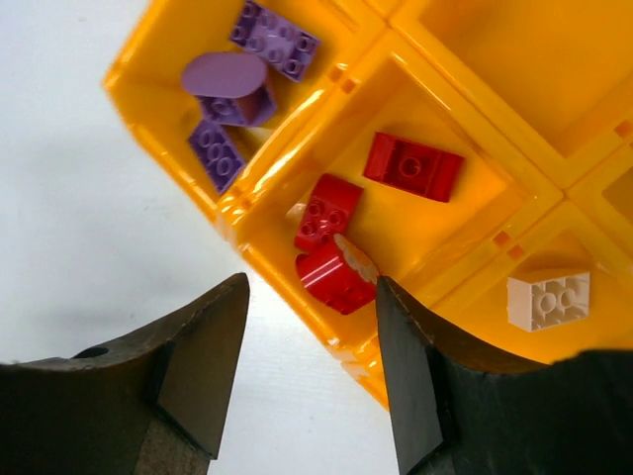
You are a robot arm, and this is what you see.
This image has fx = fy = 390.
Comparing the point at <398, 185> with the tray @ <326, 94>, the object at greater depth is the point at <398, 185>.
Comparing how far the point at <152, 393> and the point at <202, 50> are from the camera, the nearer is the point at <152, 393>.
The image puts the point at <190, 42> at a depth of 25.8 cm.
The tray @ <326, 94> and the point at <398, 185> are 8.2 cm apart.
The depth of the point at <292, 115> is 21.2 cm.
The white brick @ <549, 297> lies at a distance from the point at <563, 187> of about 9.0 cm.
